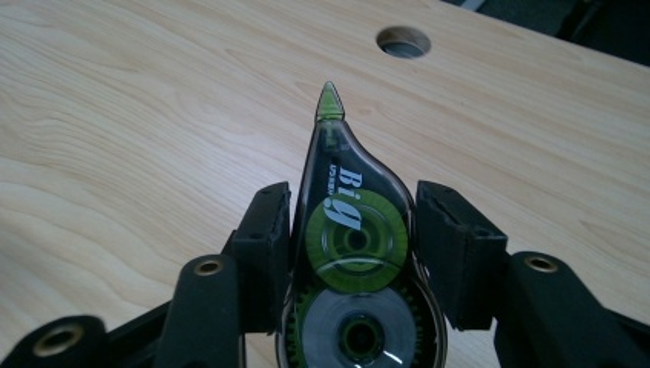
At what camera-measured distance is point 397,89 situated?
26.6 cm

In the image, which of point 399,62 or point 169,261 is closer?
point 169,261

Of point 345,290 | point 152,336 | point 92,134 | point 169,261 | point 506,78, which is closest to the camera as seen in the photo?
point 152,336

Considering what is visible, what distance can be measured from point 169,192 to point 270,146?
71mm

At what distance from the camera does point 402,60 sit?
286 mm

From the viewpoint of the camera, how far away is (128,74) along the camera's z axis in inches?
10.62

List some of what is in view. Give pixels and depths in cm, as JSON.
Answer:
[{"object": "correction-tape dispenser", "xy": [348, 253], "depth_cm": 8.6}]

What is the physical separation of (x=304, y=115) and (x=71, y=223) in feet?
0.534

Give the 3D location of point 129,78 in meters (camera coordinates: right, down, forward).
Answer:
(-0.157, -0.084, 0.267)

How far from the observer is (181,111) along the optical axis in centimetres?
24.8

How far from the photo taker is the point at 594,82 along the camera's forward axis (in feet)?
0.908

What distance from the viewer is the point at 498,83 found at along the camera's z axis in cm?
27.3

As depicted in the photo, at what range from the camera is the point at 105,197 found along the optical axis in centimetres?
20.7

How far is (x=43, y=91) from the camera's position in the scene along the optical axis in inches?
10.12

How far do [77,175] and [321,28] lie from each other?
231 millimetres

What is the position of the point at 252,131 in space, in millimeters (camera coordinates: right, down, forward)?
(-52, -38, 239)

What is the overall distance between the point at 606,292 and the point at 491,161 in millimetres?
97

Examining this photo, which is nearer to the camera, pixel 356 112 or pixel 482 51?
pixel 356 112
